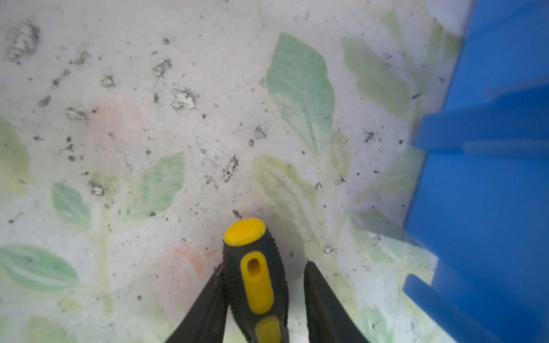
Q1. From this vantage point, how far off is the screwdriver (cm)?
A1. 8.1 cm

